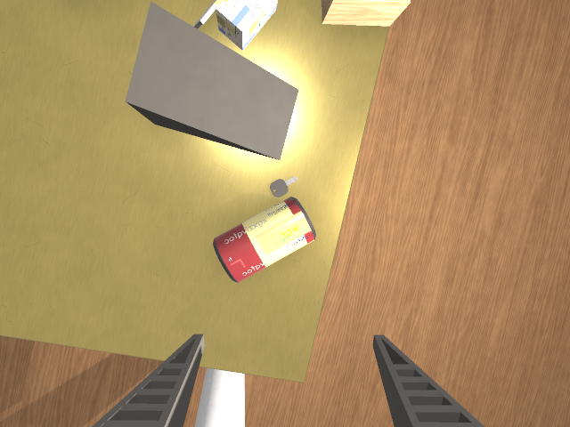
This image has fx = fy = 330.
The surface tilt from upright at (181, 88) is 57 degrees.
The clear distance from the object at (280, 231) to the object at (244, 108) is 6 centimeters.
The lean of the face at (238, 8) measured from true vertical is 90 degrees.
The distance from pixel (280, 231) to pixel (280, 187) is 8 centimeters.
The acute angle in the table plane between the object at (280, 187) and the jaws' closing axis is 29 degrees.
